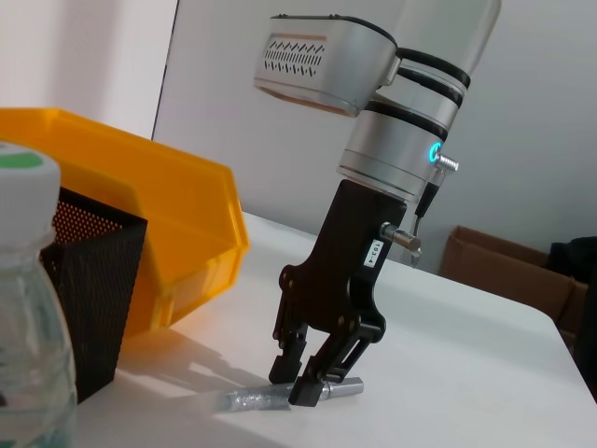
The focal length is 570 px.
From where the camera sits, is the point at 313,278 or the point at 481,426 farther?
the point at 481,426

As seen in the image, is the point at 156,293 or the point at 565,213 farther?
the point at 565,213

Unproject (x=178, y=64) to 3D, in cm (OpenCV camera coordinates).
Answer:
(-15.7, -22.4, 79.1)

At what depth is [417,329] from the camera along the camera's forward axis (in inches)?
22.02

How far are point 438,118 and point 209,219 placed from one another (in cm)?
22.4

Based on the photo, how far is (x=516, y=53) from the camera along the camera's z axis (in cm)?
226.4

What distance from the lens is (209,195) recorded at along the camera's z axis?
1.558 feet

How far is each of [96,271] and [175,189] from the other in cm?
19.3

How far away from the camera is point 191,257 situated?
18.68 inches

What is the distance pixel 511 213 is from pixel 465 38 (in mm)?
2288

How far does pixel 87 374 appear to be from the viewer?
0.327 meters

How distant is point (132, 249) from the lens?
1.065 feet

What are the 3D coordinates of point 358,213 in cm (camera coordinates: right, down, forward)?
(3.9, -0.8, 33.8)

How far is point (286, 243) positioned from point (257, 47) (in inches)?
10.72

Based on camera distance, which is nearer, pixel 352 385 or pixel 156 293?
pixel 156 293

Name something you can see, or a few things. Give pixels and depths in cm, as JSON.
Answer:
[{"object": "grey glitter stick", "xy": [281, 397], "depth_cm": 38.5}]

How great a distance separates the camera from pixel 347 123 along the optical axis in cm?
77.3

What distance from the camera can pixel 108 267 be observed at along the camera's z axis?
308 millimetres
